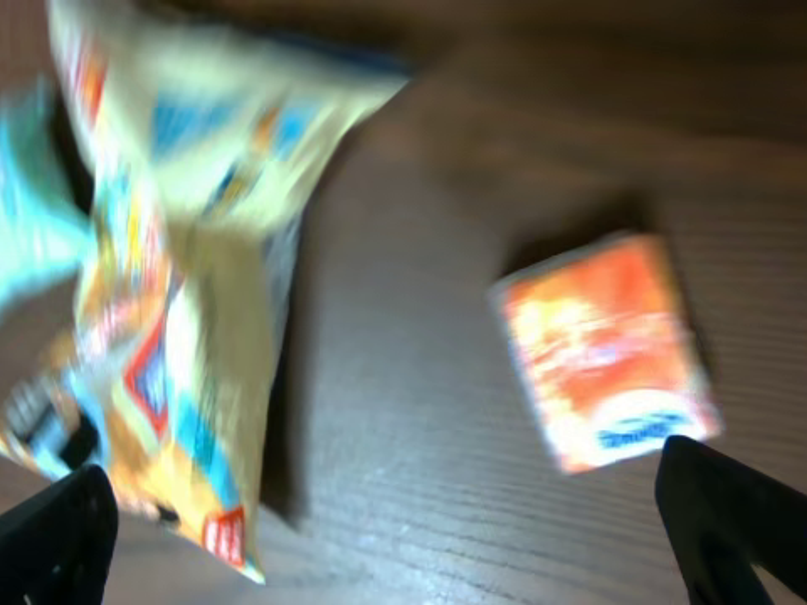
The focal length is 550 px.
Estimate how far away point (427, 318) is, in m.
0.22
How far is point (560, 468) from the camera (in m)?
0.21
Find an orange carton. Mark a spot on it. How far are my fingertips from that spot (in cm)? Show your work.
Where the fingertips would meet: pixel (367, 500), depth ≈ 9.5 cm
Orange carton: pixel (606, 358), depth ≈ 17.8 cm
Forward = object depth − fingertip depth = 17.8 − 9.5 = 8.3 cm
Right of the fingertips ≈ 7.8 cm
Down from the fingertips ≈ -1.6 cm
Straight-line distance = √(forward² + right² + down²) = √(8.3² + 7.8² + (-1.6)²) = 11.5 cm
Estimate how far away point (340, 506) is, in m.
0.24
